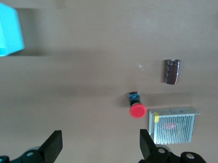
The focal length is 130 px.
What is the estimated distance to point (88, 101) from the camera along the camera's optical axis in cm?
38.6

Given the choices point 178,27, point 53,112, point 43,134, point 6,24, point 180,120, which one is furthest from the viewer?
point 43,134

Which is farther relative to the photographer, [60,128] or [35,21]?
[60,128]

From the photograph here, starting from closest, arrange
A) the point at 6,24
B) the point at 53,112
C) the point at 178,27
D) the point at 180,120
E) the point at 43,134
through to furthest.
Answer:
the point at 6,24, the point at 178,27, the point at 180,120, the point at 53,112, the point at 43,134

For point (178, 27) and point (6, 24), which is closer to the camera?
point (6, 24)

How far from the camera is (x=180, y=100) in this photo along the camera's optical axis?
37.9 cm

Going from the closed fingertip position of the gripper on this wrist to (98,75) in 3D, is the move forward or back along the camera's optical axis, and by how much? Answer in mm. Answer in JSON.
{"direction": "forward", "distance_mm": 194}

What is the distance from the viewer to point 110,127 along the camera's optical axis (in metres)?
0.42

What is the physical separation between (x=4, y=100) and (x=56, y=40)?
24.7 cm

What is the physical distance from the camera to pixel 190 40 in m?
0.32

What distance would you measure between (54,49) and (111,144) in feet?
1.11

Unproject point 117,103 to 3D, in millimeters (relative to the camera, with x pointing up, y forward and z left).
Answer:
(-60, 386, -23)

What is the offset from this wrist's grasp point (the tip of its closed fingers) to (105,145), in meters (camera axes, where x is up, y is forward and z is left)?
(-0.147, 0.277, 0.005)

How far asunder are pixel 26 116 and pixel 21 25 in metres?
0.27

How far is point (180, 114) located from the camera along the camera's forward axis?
355 millimetres

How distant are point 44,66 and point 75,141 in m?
0.26

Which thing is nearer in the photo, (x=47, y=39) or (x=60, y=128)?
(x=47, y=39)

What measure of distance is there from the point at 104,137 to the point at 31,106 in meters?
0.25

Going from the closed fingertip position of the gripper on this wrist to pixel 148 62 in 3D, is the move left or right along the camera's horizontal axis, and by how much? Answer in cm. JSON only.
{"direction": "right", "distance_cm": 11.2}

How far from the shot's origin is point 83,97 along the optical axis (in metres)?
0.38

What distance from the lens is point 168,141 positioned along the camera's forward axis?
38.6 cm

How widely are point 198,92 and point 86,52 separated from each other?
330 millimetres

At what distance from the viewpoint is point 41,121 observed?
413 mm

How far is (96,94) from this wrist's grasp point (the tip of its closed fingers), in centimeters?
21.7

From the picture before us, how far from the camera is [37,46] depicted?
1.097 feet

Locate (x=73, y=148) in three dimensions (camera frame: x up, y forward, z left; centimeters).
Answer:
(-22.4, 44.8, 12.3)

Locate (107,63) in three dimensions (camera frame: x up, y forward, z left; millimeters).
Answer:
(52, 346, 7)
